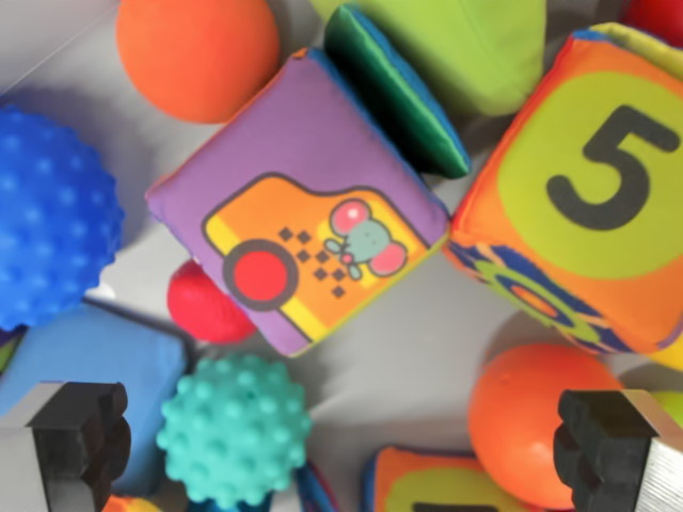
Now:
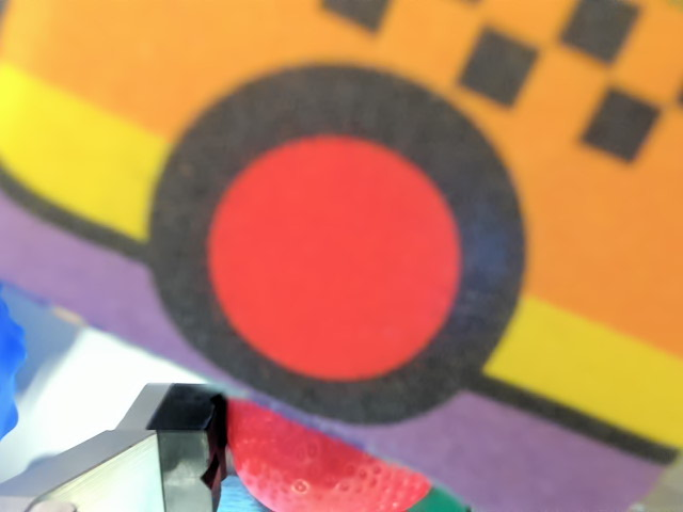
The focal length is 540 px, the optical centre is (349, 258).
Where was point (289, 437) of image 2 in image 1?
[212, 315]
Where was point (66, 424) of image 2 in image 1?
hidden
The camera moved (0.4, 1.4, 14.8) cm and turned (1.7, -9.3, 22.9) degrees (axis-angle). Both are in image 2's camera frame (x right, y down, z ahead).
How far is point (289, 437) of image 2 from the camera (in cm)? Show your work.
In image 1: (212, 315)
Lens distortion: small
Without the rotation = (212, 315) rotated by (-1.7, 9.3, -22.9) degrees = (335, 360)
Shift in y = 360 - 437 = -77 px
Pixels from centre = 360 - 258 = 102 px
Depth = (focal length · move down - pixels from centre · move ahead) / shift = (540 · 1.4 - 102 · 14.8) / (-77) = (756 - 1509.6) / (-77) = -753.6 / (-77) = 9.8 cm
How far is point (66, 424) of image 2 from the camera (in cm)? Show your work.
In image 1: hidden, so can't triangulate
Depth ≈ 13.6 cm
